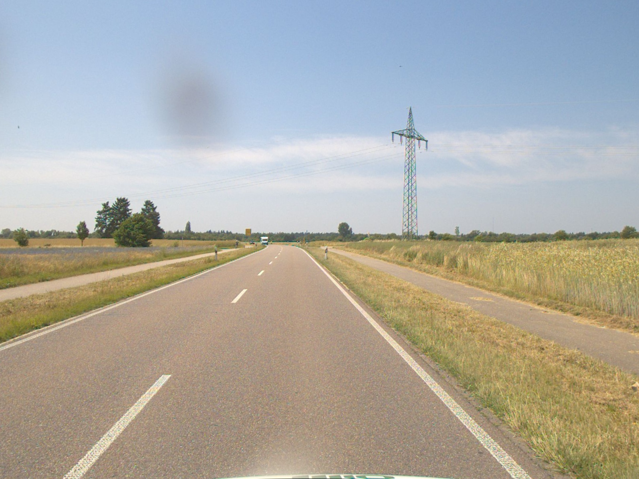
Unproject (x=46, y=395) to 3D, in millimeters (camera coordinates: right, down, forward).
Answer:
(-2674, 1460, 6285)

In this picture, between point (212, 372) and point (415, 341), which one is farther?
point (415, 341)

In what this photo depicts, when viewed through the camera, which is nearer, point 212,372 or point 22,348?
point 212,372

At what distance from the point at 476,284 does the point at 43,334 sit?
60.2ft

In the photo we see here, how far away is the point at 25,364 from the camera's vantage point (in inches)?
316

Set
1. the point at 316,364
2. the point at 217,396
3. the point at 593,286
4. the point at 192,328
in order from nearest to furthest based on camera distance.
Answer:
the point at 217,396 → the point at 316,364 → the point at 192,328 → the point at 593,286

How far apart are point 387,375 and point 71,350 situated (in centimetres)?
450

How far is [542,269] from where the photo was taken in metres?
21.5

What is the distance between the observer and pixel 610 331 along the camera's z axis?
44.7ft

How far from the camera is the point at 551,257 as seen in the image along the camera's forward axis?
70.2ft

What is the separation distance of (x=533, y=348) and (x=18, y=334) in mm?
8356

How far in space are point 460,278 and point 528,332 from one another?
16326mm

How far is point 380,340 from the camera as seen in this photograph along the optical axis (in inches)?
387

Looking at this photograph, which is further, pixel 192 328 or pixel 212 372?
pixel 192 328

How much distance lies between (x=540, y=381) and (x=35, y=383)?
5356 mm

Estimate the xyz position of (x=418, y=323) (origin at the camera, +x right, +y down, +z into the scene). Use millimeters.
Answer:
(1739, 1404, 11361)

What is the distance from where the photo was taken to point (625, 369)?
8906 mm

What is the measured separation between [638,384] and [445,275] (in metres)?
22.8

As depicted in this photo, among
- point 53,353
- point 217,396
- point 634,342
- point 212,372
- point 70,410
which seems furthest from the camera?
point 634,342

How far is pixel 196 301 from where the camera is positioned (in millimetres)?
15864

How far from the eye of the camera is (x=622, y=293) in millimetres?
16802

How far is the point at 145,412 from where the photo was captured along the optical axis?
18.6 feet

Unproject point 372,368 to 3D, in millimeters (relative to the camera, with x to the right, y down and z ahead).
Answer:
(638, 1476, 7745)
